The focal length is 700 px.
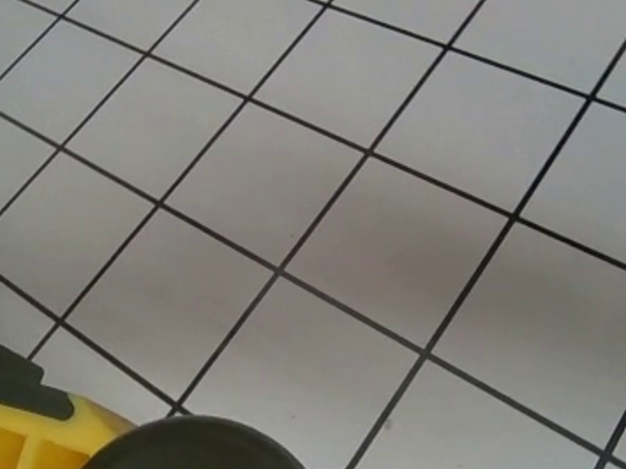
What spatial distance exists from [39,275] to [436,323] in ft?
0.833

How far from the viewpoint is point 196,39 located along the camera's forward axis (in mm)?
534

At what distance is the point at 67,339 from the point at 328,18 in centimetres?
29.6

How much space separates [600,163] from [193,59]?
0.955ft

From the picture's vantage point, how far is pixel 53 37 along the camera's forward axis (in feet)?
1.844

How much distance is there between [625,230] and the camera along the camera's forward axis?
15.93 inches

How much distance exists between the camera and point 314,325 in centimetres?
40.0

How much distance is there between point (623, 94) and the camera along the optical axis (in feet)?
1.485

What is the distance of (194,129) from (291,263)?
13.3 centimetres

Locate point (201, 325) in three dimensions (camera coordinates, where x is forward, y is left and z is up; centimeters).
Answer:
(40.9, 6.6, -5.4)

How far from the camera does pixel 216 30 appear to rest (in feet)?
1.761

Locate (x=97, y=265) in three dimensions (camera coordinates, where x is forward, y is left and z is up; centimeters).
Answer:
(44.1, 14.0, -2.0)

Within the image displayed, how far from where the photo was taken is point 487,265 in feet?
1.328

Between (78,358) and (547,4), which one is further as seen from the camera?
(547,4)

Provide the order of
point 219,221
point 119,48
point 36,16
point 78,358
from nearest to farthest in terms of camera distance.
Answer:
point 78,358
point 219,221
point 119,48
point 36,16

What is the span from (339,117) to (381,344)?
6.53 inches

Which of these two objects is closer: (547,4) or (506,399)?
(506,399)

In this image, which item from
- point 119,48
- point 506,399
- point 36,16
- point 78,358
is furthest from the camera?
point 36,16

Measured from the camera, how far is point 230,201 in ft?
1.484

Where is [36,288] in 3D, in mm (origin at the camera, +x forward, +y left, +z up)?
(439, 180, -35)

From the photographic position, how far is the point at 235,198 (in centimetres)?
45.3

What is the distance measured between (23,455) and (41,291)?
327 mm

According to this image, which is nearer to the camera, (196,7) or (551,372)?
(551,372)
